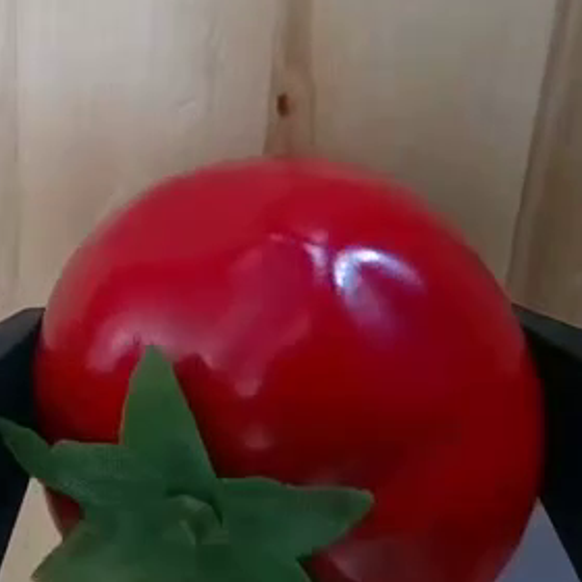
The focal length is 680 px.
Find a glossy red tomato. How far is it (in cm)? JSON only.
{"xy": [281, 269], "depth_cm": 7.4}
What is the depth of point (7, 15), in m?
0.122
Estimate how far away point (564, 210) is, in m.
0.123
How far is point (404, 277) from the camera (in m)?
0.075
